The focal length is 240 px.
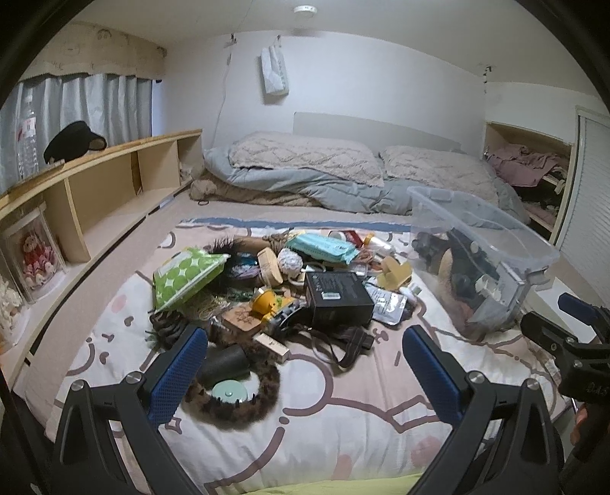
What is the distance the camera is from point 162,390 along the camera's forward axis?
0.064m

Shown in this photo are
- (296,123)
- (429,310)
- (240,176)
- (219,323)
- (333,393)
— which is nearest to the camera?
(333,393)

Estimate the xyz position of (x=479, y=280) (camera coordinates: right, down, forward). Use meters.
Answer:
(0.329, 0.036, 0.345)

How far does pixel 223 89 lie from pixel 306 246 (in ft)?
3.964

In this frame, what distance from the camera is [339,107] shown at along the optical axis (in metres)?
1.137

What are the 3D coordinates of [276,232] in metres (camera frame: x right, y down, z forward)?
(-0.075, -0.084, 0.679)

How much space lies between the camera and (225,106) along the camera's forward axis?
109.8cm

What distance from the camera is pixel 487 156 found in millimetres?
1186

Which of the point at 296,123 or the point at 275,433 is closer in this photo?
the point at 275,433

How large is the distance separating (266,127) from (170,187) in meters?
0.637

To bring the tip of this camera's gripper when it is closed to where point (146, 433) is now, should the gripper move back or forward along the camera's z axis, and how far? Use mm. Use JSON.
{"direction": "back", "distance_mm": 90}

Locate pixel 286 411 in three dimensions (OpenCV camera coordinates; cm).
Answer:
(-2.2, 19.3, 25.7)

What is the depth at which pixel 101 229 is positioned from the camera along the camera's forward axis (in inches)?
24.31

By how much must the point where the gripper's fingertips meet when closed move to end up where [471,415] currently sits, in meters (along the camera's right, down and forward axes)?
(0.051, 0.012, -0.086)

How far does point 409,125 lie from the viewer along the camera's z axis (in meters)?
1.183

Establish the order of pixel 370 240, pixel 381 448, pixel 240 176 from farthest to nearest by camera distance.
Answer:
pixel 240 176
pixel 370 240
pixel 381 448

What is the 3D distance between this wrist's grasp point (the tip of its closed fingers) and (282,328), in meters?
0.239

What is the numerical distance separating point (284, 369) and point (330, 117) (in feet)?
4.319

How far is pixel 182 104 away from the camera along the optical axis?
105.2 cm

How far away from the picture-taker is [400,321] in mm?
406

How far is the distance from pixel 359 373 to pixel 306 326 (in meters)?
0.116

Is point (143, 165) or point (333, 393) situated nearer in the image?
point (333, 393)

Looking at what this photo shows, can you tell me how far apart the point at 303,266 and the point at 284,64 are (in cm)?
121.2

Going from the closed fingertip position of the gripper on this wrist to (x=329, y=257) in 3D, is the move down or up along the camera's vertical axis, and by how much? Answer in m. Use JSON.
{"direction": "up", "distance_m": 0.042}

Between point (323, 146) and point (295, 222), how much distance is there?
0.457m

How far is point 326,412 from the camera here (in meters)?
0.256
